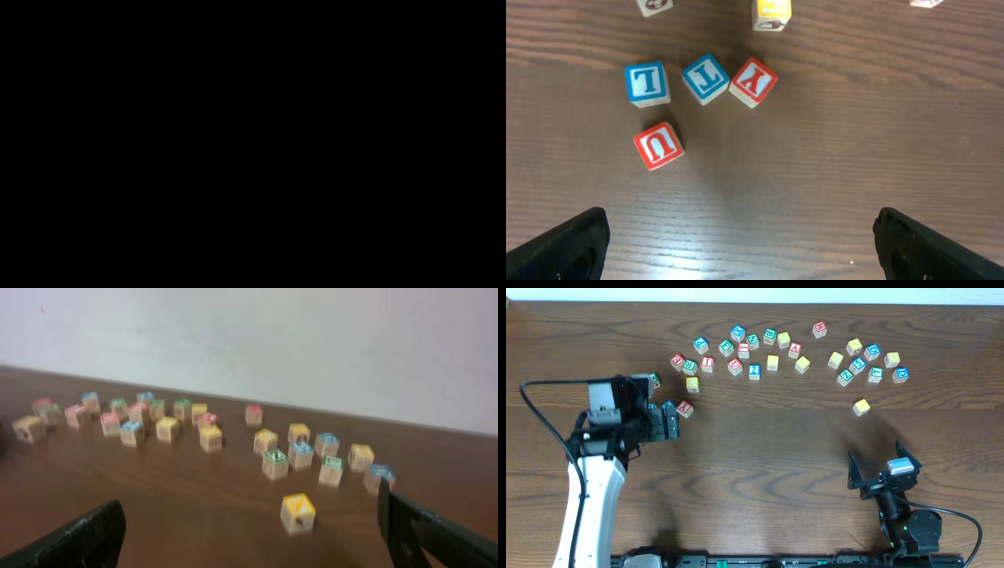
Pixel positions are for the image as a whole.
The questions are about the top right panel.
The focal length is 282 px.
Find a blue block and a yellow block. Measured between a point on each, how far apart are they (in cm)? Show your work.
Blue block: pixel (705, 78), depth ≈ 23.5 cm
Yellow block: pixel (772, 7), depth ≈ 24.8 cm
Difference across the image ≈ 8.7 cm
Depth difference = 24.8 - 23.5 = 1.3 cm
Straight-line distance = √(difference across the image² + depth difference²) = √(8.7² + 1.3²) = 8.8 cm
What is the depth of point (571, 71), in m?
0.253
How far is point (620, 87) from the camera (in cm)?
25.6
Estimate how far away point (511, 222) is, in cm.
23.5
